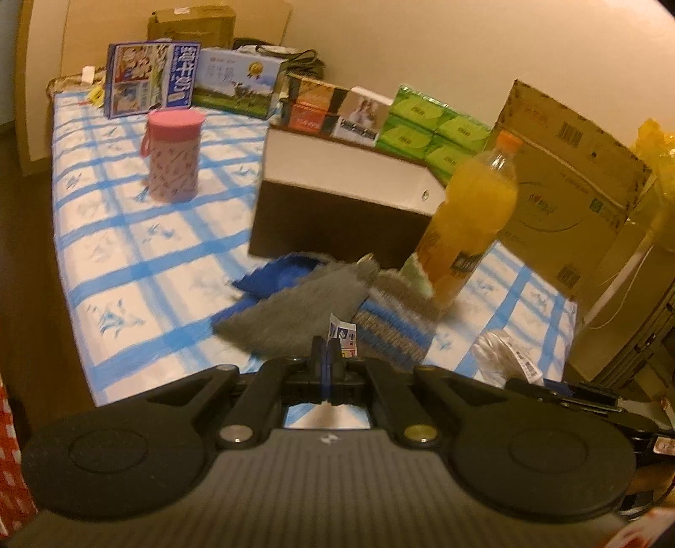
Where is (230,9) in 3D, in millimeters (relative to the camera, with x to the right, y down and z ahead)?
(-510, -1324, 1144)

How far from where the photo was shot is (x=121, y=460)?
0.137ft

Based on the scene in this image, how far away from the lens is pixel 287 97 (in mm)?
872

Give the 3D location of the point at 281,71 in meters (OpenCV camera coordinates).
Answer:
(-0.149, -0.604, 0.829)

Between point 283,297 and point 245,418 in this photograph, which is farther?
point 283,297

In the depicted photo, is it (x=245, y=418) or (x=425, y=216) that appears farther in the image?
(x=425, y=216)

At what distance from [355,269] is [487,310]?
286 millimetres

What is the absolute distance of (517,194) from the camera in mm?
326

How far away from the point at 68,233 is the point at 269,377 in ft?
1.473

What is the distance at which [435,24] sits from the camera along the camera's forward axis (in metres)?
1.039

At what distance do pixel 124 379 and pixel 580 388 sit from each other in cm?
43.0

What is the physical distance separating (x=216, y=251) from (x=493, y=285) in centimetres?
51.1

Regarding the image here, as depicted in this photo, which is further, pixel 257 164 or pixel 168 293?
pixel 257 164

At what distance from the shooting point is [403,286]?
0.357 meters

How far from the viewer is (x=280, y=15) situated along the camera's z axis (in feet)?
4.903

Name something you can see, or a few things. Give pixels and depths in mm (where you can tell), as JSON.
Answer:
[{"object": "small flat packet", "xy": [344, 334]}, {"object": "blue-checked tablecloth", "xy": [139, 253], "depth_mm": 361}, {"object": "orange juice bottle", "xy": [472, 218], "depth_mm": 337}, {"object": "large cardboard box", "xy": [569, 169], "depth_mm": 541}, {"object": "blue cloth", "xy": [283, 274], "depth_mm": 348}, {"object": "pink canister", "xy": [172, 156], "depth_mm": 412}]

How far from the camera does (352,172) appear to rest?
2.034ft

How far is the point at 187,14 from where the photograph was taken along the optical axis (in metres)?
1.012
